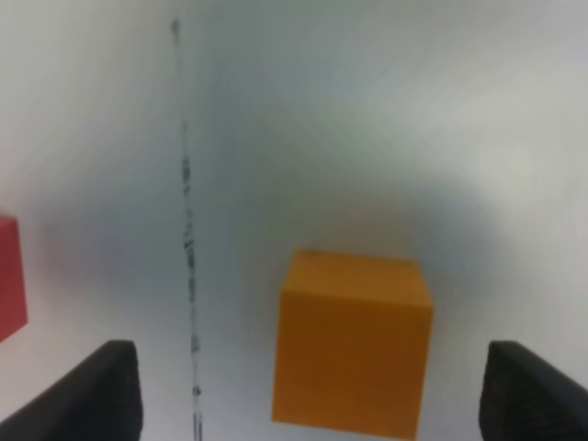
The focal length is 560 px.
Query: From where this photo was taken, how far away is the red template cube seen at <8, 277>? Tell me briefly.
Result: Approximately 0.186 m.
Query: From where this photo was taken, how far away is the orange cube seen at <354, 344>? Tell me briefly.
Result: Approximately 0.144 m.
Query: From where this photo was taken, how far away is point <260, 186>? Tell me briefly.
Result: Approximately 0.179 m.
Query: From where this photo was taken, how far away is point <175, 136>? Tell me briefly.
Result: Approximately 0.177 m.
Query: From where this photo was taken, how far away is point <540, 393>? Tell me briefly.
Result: Approximately 0.097 m.
